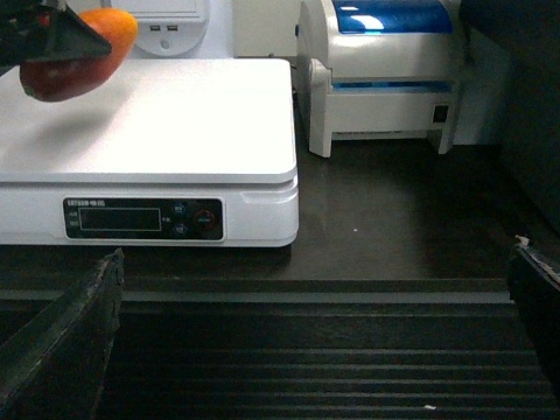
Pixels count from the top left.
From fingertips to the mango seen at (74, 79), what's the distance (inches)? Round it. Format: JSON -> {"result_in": 13}
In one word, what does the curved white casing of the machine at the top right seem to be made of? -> Plastic
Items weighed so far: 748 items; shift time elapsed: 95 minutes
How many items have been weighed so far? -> So far, 748 items have been weighed.
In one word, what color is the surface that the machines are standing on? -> Black
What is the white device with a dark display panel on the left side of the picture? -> A digital weighing scale
